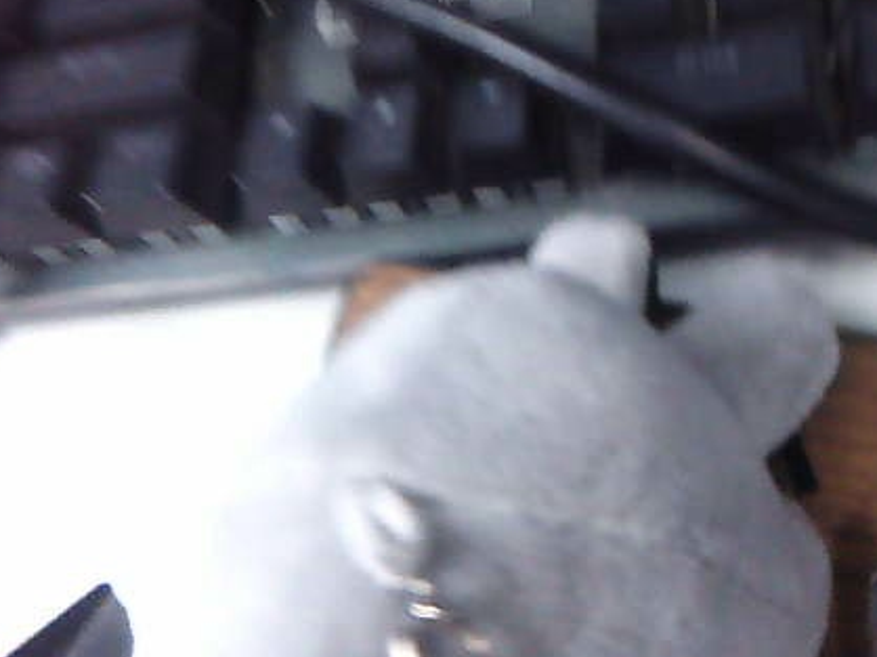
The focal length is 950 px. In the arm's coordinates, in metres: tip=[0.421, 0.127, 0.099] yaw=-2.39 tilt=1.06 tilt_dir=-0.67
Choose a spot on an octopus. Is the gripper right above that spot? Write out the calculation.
Octopus: pixel (552, 559)
Spot straight below the gripper: (493, 589)
Offset right in the picture ~ 0.011 m
Offset up in the picture ~ 0.000 m
Picture right, in the arm's axes = (cos(yaw), sin(yaw)) = (cos(-2.39), sin(-2.39)) = (-0.731, -0.683)
Picture up, in the arm's axes = (-sin(yaw), cos(yaw)) = (0.683, -0.731)
Move = offset right * picture right + offset up * picture up = 0.011 * (-0.731, -0.683) + 0.000 * (0.683, -0.731) = (-0.008, -0.008) m
Target = tip + move = (0.421, 0.127) + (-0.008, -0.008) = (0.413, 0.119) m
Distance to move = sqrt((-0.008)**2 + (-0.008)**2) = 0.011 m
Lined up (within 0.02 m)? 0.011 < 0.02, so yes
